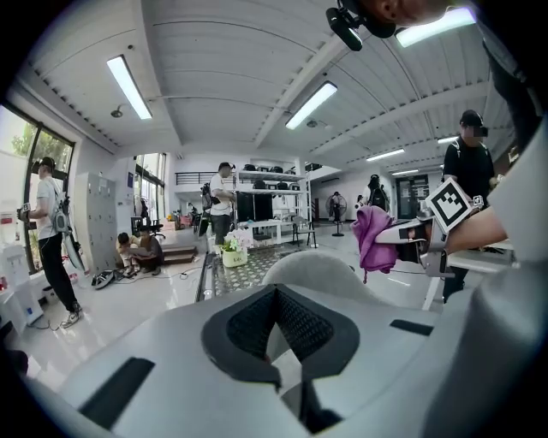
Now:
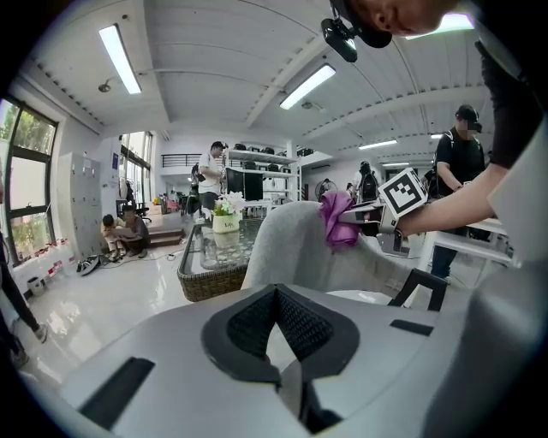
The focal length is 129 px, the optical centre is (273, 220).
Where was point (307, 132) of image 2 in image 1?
[314, 148]
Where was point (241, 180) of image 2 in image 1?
[251, 200]
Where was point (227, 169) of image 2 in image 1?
[237, 191]
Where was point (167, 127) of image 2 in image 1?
[179, 149]
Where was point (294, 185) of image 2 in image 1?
[303, 201]
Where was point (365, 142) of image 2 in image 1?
[372, 153]
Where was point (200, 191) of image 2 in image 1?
[212, 213]
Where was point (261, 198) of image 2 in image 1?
[271, 217]
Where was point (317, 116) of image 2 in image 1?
[322, 133]
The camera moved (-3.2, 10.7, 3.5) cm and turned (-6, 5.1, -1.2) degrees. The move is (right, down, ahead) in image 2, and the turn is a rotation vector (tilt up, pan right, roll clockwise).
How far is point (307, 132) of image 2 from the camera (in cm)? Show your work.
In image 1: (314, 148)
Lens distortion: too large to triangulate
Depth by eye ≈ 354.6 cm
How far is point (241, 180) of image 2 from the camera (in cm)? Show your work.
In image 1: (251, 200)
Lens distortion: small
Corrected for the turn = (251, 200) rotated by (6, -5.1, 1.2) degrees = (239, 185)
Disparity in y = 185 - 180 = 5 px, too small to triangulate
Depth by eye ≈ 201.9 cm
